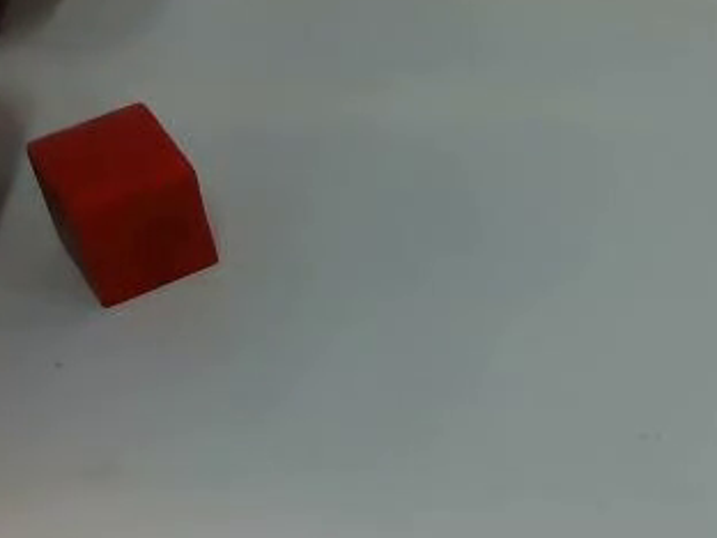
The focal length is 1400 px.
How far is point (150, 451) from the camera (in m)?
0.50
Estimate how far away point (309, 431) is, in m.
0.51
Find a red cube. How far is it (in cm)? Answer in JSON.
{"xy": [125, 203], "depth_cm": 51.5}
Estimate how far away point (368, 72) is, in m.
0.64
